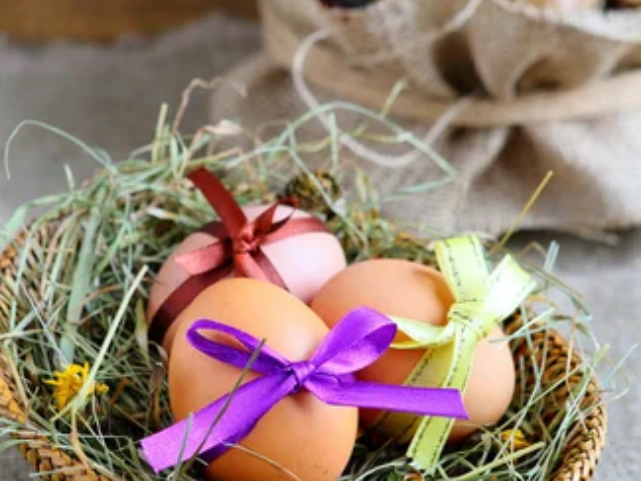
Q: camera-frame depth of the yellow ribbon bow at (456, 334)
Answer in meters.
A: 0.565 m
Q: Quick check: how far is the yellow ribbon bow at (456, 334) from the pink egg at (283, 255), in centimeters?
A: 6.6 cm
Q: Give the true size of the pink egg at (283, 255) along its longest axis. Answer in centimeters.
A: 5.8 cm
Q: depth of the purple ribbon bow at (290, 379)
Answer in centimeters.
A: 54.4 cm
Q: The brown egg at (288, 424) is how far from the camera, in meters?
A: 0.543 m
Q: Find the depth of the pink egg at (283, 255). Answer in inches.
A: 23.9 in
